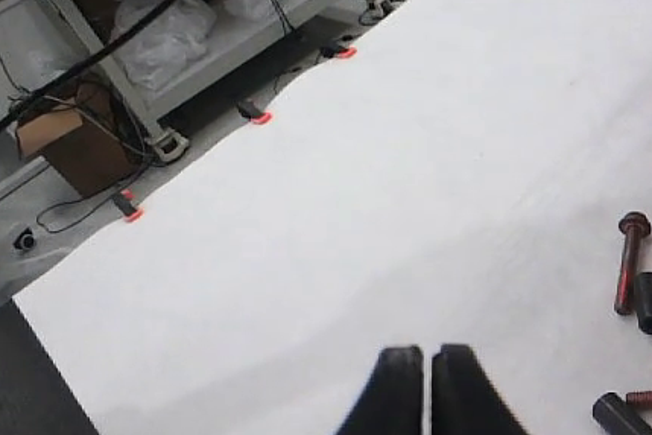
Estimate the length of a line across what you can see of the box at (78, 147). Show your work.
Real size ≈ 27.8 cm
Edges: (56, 107), (103, 191)
Size in pixels = √((103 − 56)² + (191 − 107)²) = 96 px
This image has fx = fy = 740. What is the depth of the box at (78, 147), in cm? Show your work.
Depth = focal length × real size / size in pixels = 740 × 27.8 / 96 = 214.3 cm
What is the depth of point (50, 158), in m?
2.173
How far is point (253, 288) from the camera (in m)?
0.582
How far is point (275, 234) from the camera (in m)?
0.625
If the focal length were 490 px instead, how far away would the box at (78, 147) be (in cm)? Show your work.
Depth = focal length × real size / size in pixels = 490 × 27.8 / 96 = 141.9 cm
